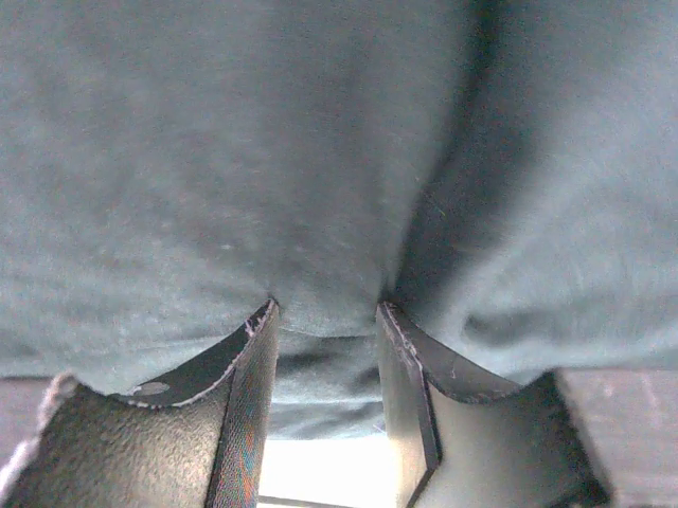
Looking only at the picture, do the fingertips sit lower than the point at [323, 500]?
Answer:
no
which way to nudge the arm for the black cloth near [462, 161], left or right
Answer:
right
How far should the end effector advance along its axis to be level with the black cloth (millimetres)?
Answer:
10
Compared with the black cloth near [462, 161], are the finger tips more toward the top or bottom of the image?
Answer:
bottom
